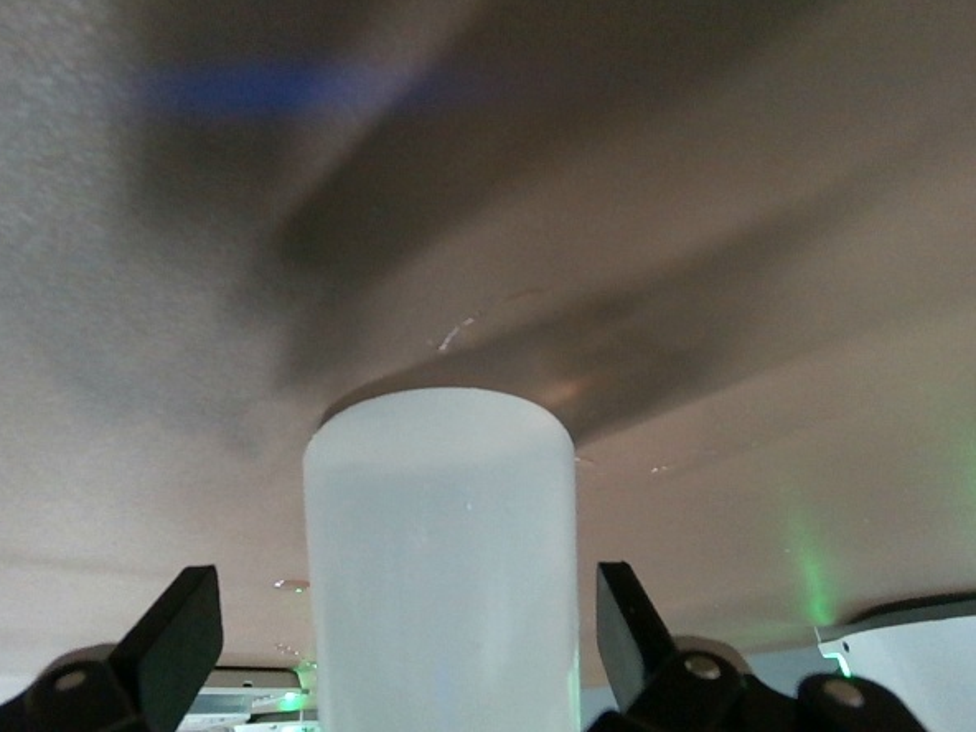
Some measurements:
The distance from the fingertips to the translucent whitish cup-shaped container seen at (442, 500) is 34 mm.
